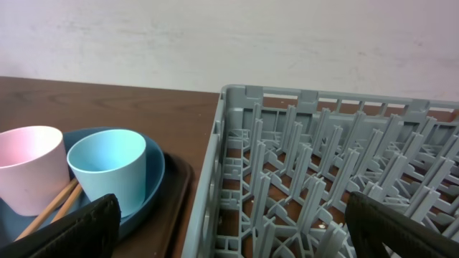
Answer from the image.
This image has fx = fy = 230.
**Which direction should the pink cup at (34, 168) be nudged, left or right, to bring it sideways toward the light blue cup at (105, 157) in the picture?**
right

**With a barrier placed midway between the light blue cup at (105, 157) and the pink cup at (34, 168), which side of it in the image, left or right, would the arm reach to grab the light blue cup at (105, 157)?**
right

**Drag the brown tray at (145, 244) horizontally toward the nearest side edge of the frame. Which of its sides is at the front, left or right?**
left

